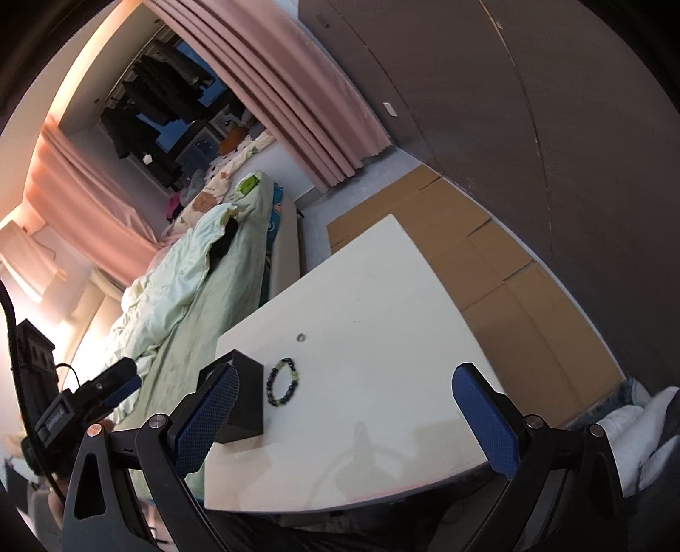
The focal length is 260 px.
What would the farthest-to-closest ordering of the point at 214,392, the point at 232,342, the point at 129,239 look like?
the point at 129,239 → the point at 232,342 → the point at 214,392

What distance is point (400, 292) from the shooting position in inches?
11.93

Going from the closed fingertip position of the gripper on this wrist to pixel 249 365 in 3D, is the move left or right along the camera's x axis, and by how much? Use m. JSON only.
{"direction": "left", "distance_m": 0.138}

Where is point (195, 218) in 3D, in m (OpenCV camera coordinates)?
(-1.154, -0.571, 1.741)

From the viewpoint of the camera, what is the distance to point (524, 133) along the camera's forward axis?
0.37 m

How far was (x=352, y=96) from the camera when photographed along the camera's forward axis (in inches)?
50.88

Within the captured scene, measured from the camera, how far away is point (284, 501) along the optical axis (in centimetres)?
21.6

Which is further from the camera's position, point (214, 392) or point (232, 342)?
point (232, 342)

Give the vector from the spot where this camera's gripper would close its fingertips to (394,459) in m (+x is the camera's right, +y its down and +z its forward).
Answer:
(0.043, 0.109, 0.063)

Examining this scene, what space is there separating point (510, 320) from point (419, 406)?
0.54 m

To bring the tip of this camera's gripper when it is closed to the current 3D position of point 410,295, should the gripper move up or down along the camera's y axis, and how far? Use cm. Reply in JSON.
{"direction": "up", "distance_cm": 3.3}

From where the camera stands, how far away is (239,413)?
0.29 metres

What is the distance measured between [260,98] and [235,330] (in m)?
1.43

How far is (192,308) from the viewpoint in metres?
0.76

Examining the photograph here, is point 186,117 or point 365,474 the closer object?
point 365,474

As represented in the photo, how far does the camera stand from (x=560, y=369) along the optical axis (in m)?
0.44

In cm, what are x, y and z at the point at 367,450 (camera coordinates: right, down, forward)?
(2.2, 14.8, 21.2)

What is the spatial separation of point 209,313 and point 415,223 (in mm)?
859

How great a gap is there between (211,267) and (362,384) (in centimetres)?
82.4

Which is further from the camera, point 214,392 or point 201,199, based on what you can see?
point 201,199

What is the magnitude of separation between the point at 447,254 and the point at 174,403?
94.6 centimetres

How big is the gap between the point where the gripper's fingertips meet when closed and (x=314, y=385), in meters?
0.19

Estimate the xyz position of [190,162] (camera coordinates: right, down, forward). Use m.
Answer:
(-1.648, -1.394, 2.209)

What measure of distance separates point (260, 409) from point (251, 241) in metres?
0.73

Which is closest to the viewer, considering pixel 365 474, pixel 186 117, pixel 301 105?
pixel 365 474

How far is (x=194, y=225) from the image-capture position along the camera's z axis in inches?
70.10

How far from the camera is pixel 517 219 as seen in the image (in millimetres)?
651
